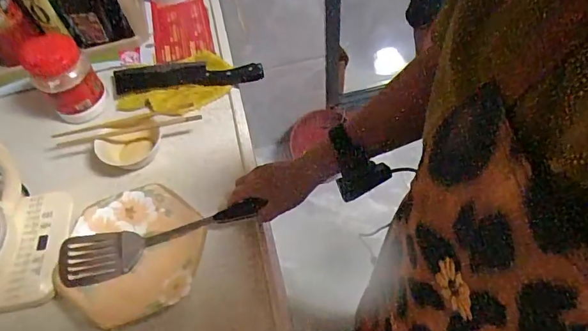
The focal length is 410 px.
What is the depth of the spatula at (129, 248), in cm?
58.3
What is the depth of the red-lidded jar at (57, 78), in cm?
72.0
